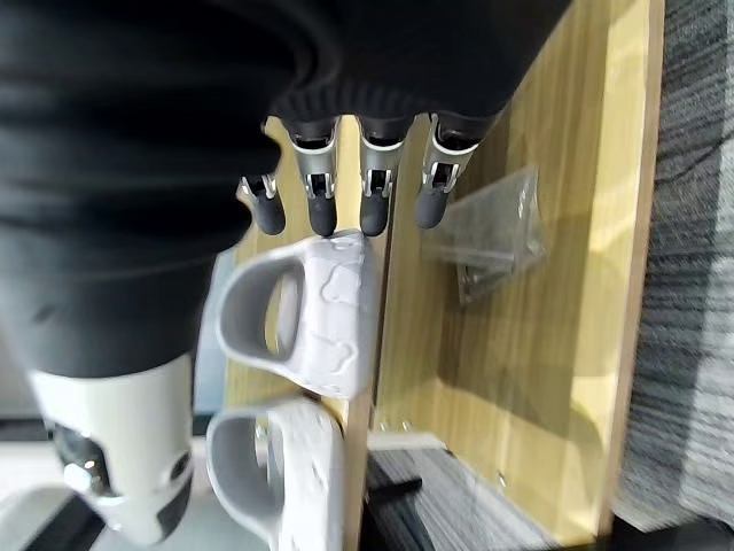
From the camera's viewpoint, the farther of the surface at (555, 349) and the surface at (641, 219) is the surface at (555, 349).
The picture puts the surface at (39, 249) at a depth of 5 cm.
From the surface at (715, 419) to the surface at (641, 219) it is 22 cm.
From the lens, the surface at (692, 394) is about 33 cm away.
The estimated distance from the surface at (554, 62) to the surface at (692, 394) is 33 cm.
